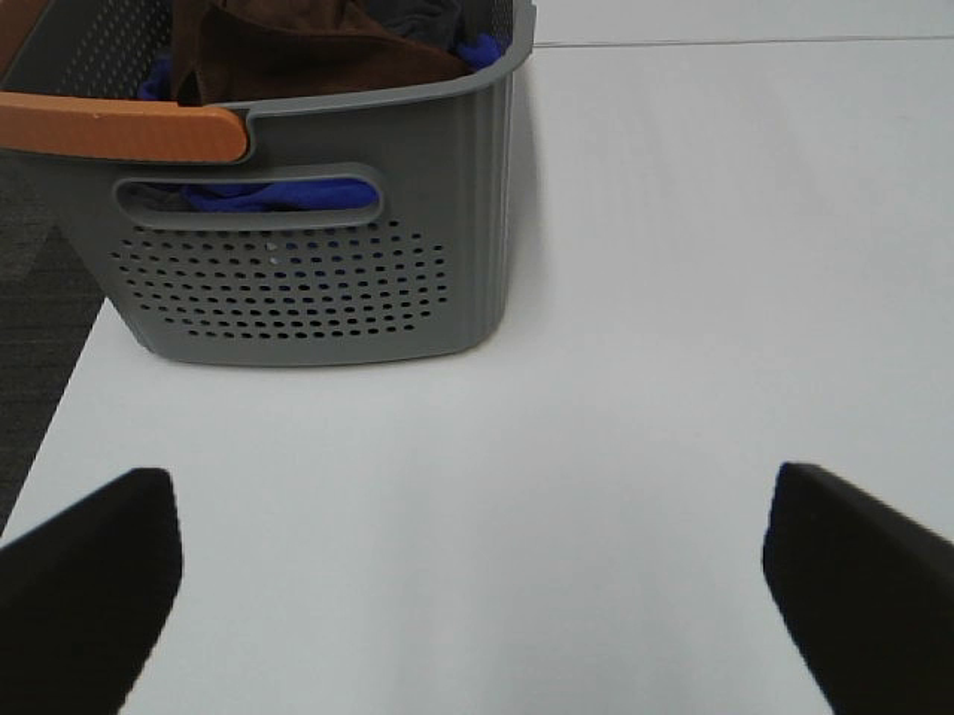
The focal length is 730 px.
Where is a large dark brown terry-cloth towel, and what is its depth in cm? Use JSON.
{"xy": [306, 42], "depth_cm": 47.0}
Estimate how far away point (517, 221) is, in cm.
54.3
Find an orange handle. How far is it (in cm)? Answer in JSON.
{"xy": [121, 130], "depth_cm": 30.4}
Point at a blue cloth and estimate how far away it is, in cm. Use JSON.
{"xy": [276, 195], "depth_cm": 39.1}
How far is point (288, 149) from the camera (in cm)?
31.6
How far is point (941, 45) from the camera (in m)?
0.675
